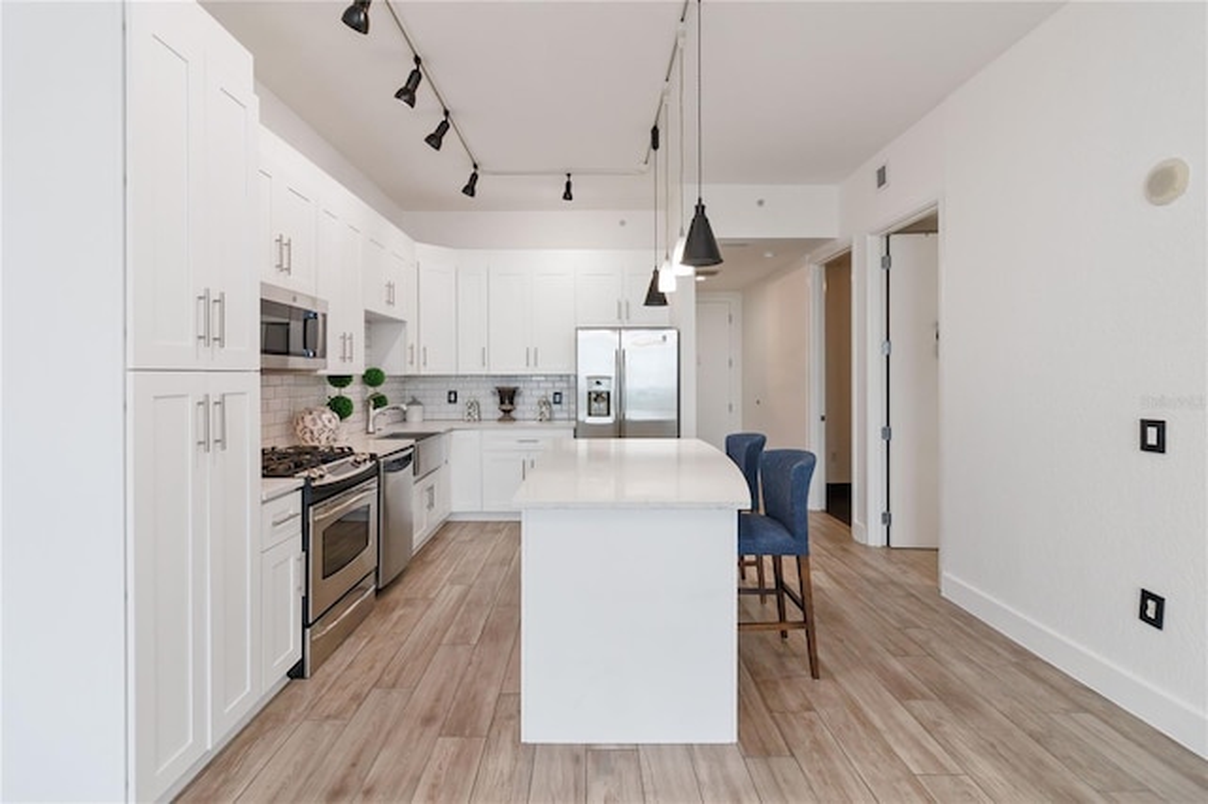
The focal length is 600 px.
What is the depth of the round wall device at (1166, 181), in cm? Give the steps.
Endpoints: (1166, 159), (1166, 204)
Actual span ≈ 16.1 cm
Apparent span = 204 - 159 = 45 px
Distance from the camera = focal length · actual span / apparent span = 600 · 16.1 / 45 = 214.7 cm
